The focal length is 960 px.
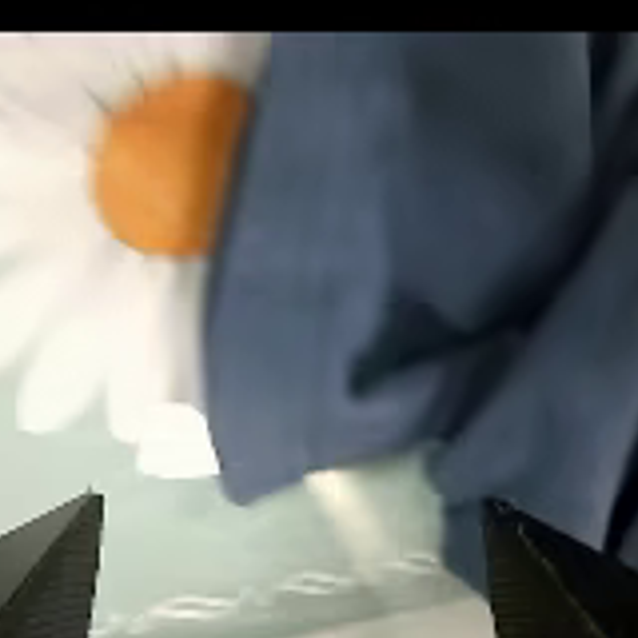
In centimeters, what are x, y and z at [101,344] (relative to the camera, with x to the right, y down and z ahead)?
(-4.5, 0.5, 19.6)

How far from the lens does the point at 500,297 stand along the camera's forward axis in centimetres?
24.4

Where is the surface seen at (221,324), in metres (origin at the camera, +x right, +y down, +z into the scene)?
(-0.021, 0.001, 0.207)

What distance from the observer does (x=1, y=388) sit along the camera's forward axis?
18.9cm

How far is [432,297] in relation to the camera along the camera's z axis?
0.234 metres

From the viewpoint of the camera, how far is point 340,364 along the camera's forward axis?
22.4cm

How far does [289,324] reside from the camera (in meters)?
0.215

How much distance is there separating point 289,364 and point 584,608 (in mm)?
138

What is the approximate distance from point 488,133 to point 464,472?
0.289 ft

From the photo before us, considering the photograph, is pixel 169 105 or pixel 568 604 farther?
pixel 169 105

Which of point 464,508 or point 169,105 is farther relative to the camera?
point 464,508

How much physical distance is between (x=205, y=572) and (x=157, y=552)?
0.053 ft

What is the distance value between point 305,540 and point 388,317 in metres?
0.065

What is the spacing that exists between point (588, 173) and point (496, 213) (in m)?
0.029

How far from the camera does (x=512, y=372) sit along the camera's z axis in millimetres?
246

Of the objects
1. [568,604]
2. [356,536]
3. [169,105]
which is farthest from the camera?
[356,536]

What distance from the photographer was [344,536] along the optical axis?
255mm

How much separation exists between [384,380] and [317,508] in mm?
40

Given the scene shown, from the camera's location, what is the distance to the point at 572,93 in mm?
227

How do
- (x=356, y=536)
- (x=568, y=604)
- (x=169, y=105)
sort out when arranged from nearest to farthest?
(x=568, y=604) < (x=169, y=105) < (x=356, y=536)

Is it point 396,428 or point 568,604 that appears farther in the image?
point 396,428

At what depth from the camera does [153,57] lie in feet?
0.585

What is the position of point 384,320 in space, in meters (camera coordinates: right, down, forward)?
(0.016, 0.001, 0.229)
